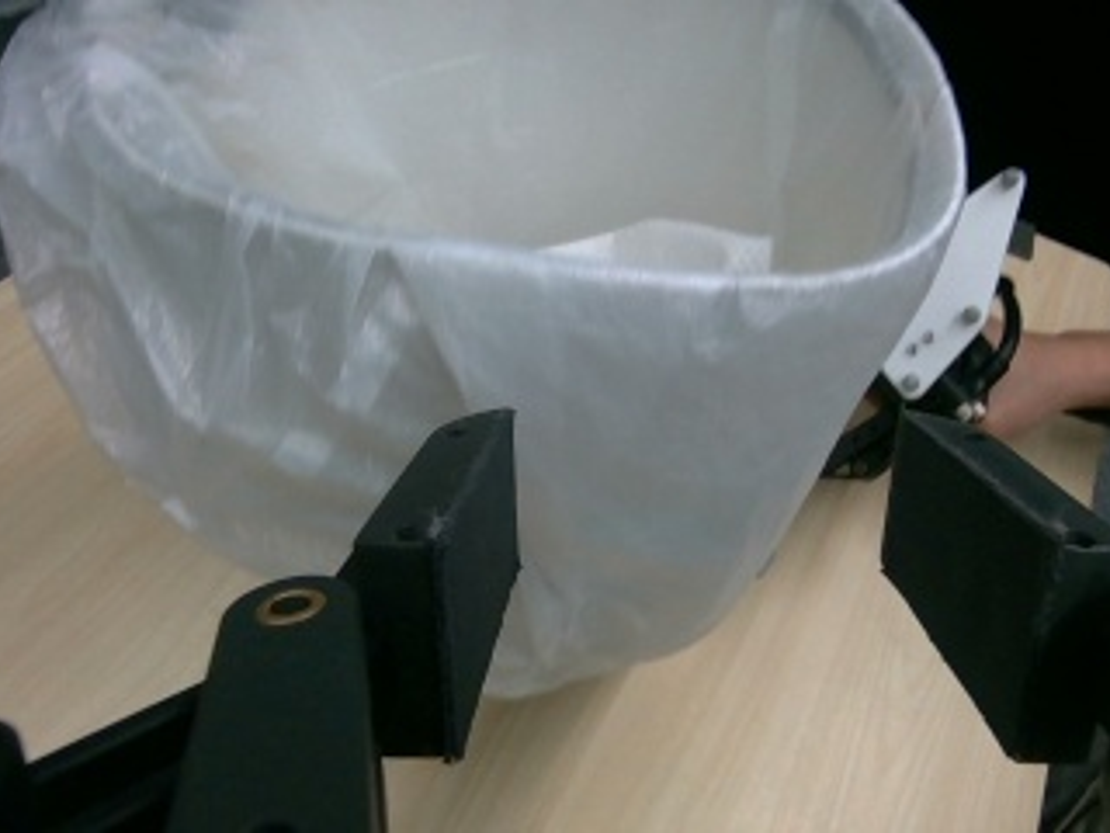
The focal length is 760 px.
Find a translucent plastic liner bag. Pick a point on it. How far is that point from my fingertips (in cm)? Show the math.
Where the fingertips would meet: pixel (702, 466), depth ≈ 11.4 cm
Translucent plastic liner bag: pixel (313, 286), depth ≈ 14.1 cm
Ahead = object depth − fingertip depth = 14.1 − 11.4 = 2.7 cm
Right of the fingertips ≈ -7.1 cm
Down from the fingertips ≈ -3.2 cm
Total distance = √(ahead² + right² + down²) = √(2.7² + (-7.1)² + (-3.2)²) = 8.2 cm
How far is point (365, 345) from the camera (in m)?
0.14
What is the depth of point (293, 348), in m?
0.14
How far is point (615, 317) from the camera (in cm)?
14.4
